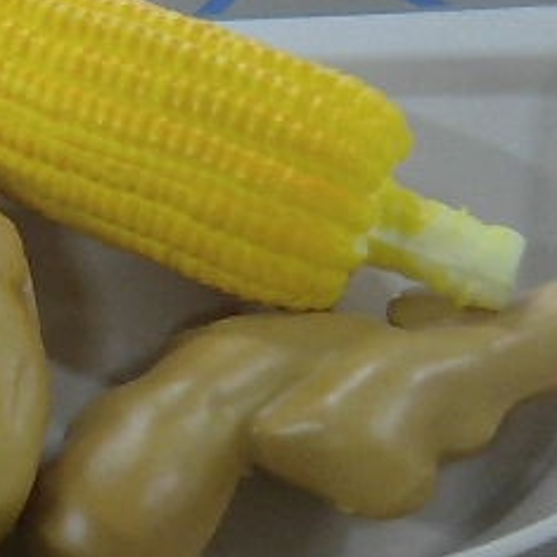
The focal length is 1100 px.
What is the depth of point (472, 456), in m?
0.205
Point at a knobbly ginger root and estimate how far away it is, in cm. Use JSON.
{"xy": [349, 406], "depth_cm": 19.1}
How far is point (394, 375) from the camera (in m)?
0.194
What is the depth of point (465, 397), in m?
0.197
